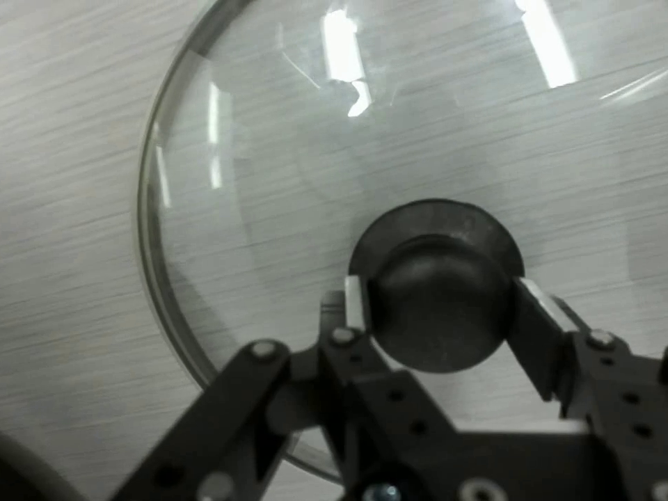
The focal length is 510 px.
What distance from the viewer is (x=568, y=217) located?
206 millimetres

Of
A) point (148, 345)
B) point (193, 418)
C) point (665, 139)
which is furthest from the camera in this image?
point (148, 345)

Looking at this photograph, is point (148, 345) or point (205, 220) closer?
point (205, 220)

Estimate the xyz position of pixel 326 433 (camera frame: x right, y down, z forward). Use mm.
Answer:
(-2, 43, 121)

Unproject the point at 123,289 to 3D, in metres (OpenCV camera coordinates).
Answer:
(-0.103, 0.019, 0.252)

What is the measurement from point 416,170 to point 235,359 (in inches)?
4.88

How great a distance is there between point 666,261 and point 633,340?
0.038 m

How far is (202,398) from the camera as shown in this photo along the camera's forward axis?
101mm

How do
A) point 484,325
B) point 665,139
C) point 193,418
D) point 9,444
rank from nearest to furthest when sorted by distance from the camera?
point 193,418 → point 484,325 → point 665,139 → point 9,444

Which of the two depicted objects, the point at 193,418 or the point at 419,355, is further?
the point at 419,355

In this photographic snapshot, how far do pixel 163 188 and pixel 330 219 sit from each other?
76 mm

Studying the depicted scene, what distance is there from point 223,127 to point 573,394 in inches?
6.46

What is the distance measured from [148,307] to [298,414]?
162 mm

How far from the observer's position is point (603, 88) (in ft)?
0.616

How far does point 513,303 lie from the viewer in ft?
0.536

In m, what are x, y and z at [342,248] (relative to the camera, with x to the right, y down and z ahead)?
(0.004, -0.001, 0.226)

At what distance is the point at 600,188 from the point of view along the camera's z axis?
0.657 feet

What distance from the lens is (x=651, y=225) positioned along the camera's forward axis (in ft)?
0.662

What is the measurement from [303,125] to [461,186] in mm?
70

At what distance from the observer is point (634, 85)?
18.6 cm

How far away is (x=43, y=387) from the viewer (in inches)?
11.11

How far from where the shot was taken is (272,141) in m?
0.215
